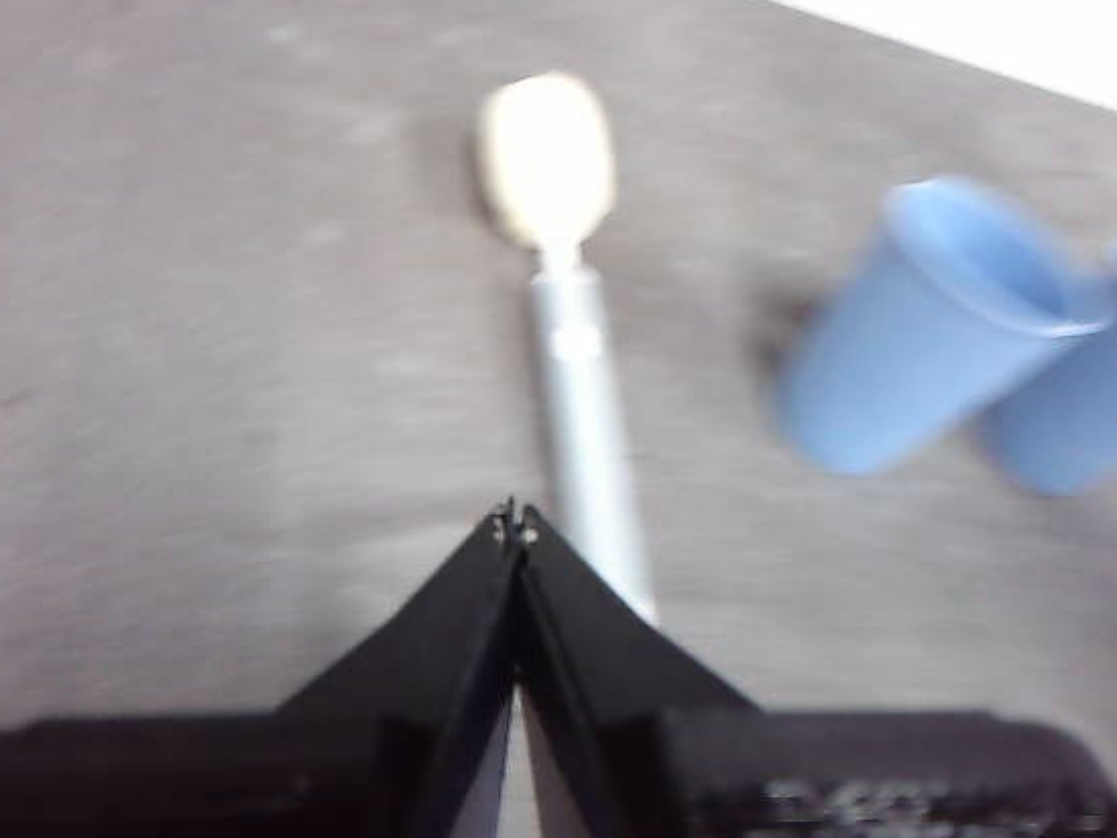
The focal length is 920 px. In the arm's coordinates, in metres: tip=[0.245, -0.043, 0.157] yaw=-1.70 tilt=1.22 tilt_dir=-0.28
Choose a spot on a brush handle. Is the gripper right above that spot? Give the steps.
Brush handle: at (586, 430)
Spot straight below the gripper: below the image
Error right in the image ≈ 0.073 m
Error up in the image ≈ 0.147 m
Image right, in the arm's axes = (cos(yaw), sin(yaw)) = (cos(-1.70), sin(-1.70)) = (-0.129, -0.992)
Image up, in the arm's axes = (-sin(yaw), cos(yaw)) = (0.992, -0.129)
Move = error right × image right + error up × image up = 0.073 × (-0.129, -0.992) + 0.147 × (0.992, -0.129) = (0.136, -0.091) m
Target = tip + move = (0.245, -0.043) + (0.136, -0.091) = (0.381, -0.134) m
Length of the move = √(0.136² + (-0.091)²) = 0.164 m
Lined up (within 0.02 m)? 0.164 ≥ 0.02, so no
